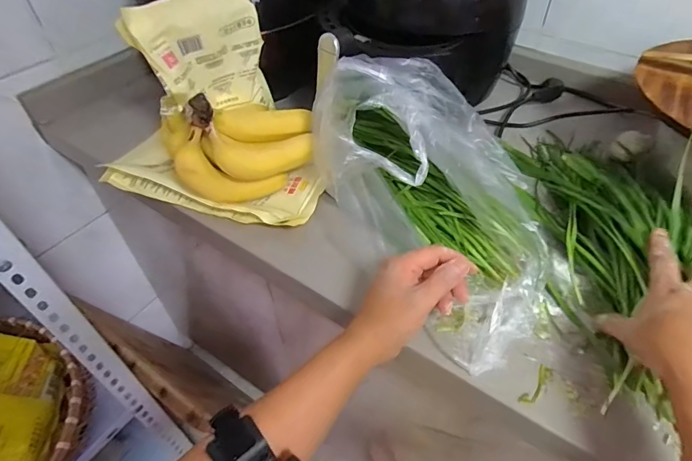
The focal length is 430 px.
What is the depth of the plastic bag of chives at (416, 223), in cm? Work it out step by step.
Edges: (335, 67), (531, 336)
True size ~ 37.7 cm
Size in pixels = sqrt((531 - 335)**2 + (336 - 67)**2) = 333 px
Distance = focal length * true size / size in pixels = 430 * 37.7 / 333 = 48.7 cm
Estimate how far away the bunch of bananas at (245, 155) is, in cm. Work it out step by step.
Edges: (163, 142), (313, 142)
True size ~ 18.1 cm
Size in pixels = 313 - 163 = 150 px
Distance = focal length * true size / size in pixels = 430 * 18.1 / 150 = 51.9 cm
